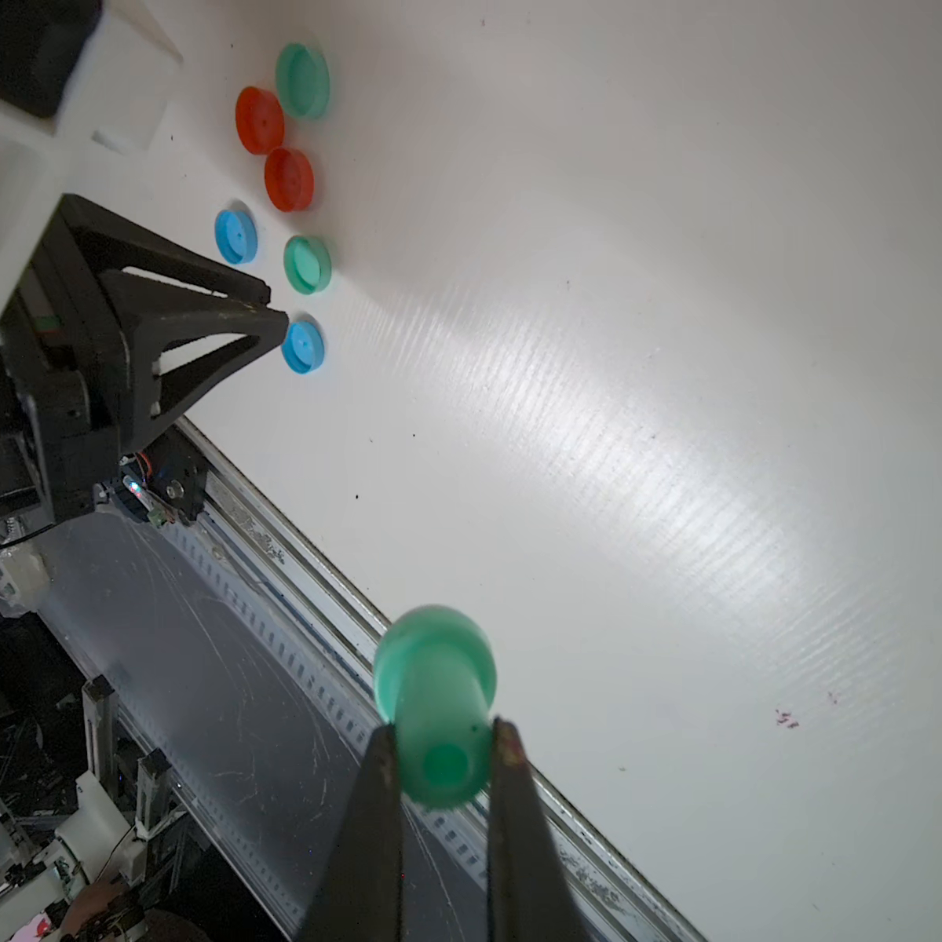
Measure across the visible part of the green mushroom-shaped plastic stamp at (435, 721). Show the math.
Real size ≈ 4.1 cm
Edge pixels: (435, 604), (435, 810)
Apparent size = 810 - 604 = 206 px
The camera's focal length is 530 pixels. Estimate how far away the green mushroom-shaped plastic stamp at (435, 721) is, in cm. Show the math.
Distance = focal length × real size / apparent size = 530 × 4.1 / 206 = 10.5 cm
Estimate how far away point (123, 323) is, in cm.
18.5
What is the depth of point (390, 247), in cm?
23.2
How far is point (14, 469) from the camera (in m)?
0.19
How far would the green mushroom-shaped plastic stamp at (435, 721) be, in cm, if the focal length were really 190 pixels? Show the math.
Distance = focal length × real size / apparent size = 190 × 4.1 / 206 = 3.8 cm
